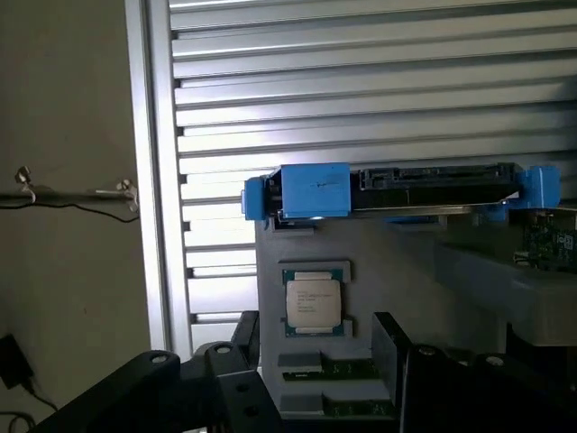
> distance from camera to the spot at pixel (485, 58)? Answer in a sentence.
It's roughly 0.282 metres from the lens.
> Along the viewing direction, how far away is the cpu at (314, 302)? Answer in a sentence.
I'd estimate 0.275 metres.
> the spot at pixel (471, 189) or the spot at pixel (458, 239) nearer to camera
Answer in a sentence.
That's the spot at pixel (471, 189).
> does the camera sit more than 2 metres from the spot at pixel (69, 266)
No
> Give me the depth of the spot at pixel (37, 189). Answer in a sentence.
Its depth is about 0.503 metres.
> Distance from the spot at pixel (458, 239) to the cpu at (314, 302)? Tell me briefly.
Best guess: 0.125 metres.
